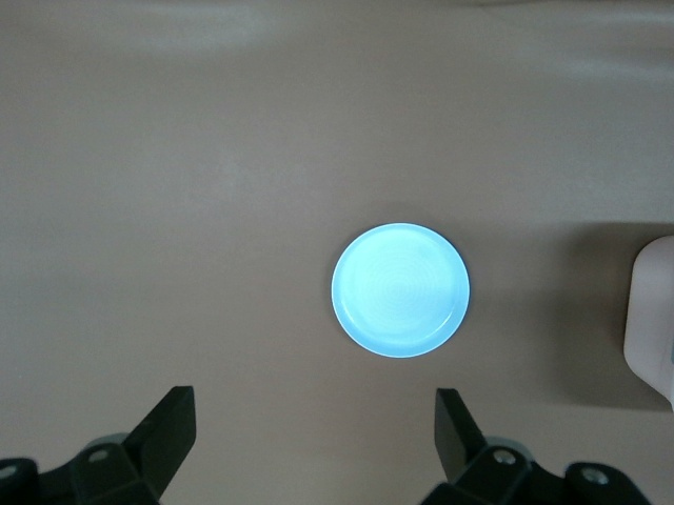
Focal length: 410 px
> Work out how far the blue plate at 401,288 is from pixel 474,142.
220mm
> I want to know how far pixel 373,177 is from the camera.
559mm
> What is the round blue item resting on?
It's resting on a plain greyish surface.
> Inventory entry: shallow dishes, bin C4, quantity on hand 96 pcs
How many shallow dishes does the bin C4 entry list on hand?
The entry lists 96 pcs on hand.
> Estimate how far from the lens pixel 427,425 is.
593mm
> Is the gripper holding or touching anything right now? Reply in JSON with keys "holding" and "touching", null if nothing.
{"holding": null, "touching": null}
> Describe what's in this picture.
A wrist-camera view of a plain greyish surface with a round light-blue dish on it, a white rounded object partly in view at the right edge, and two black gripper fingers at the bottom.
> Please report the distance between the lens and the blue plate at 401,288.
568mm
